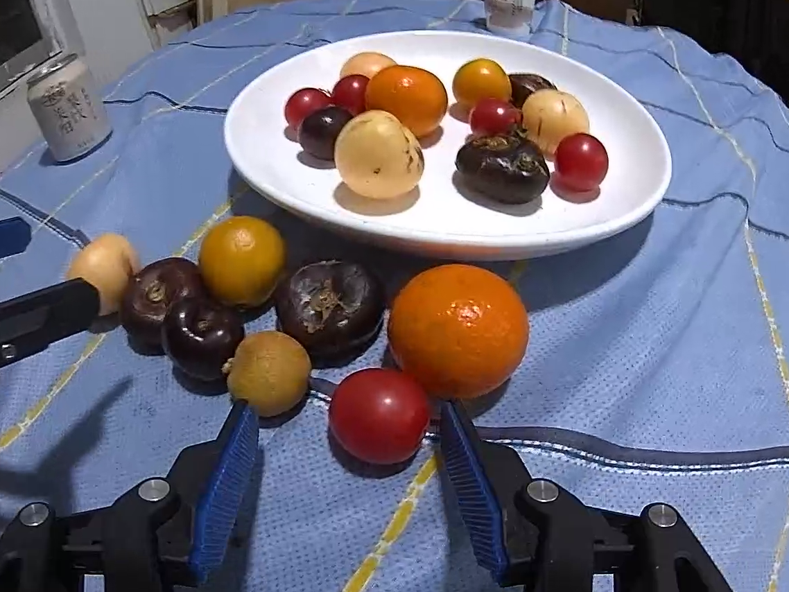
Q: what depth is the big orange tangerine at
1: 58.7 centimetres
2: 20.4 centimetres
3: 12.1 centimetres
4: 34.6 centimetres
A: 3
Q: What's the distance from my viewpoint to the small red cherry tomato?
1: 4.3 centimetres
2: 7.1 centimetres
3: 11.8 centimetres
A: 3
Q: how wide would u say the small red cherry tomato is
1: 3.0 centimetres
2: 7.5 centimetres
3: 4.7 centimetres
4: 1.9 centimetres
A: 1
